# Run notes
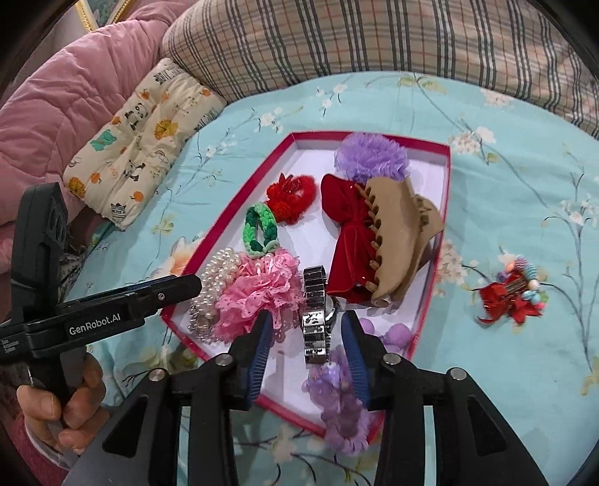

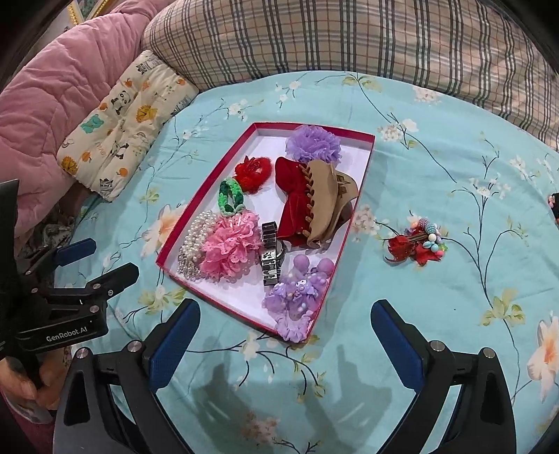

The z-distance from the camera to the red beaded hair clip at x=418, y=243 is eight inches.
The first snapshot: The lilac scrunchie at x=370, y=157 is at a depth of eight inches.
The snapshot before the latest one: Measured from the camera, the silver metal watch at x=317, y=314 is six inches away.
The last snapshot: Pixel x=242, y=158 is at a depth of thirteen inches.
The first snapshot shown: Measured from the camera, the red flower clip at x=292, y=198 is nine inches away.
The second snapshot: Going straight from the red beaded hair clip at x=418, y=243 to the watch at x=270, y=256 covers six inches.
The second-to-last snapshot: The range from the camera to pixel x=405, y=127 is ten inches.
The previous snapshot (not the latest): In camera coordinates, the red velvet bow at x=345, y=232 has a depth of seven inches.
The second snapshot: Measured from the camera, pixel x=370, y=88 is twelve inches away.
